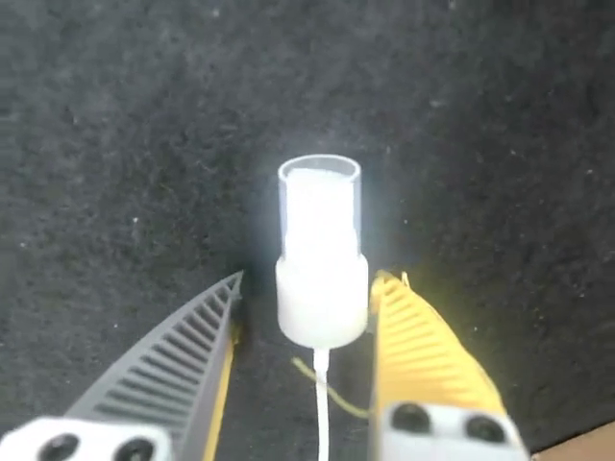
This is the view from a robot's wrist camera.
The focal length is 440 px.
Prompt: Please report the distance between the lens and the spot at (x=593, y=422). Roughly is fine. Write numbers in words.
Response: Fifteen centimetres

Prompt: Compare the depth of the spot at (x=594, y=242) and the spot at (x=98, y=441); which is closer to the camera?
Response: The spot at (x=98, y=441)

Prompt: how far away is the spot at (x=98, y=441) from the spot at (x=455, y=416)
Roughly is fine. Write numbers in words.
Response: Six centimetres

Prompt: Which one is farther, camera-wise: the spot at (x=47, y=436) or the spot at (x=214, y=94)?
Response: The spot at (x=214, y=94)

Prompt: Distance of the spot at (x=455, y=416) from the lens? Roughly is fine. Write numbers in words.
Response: Eight centimetres

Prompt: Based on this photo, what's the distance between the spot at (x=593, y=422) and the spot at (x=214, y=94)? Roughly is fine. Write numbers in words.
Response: Seventeen centimetres

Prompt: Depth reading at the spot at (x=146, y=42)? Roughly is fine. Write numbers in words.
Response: Nine centimetres

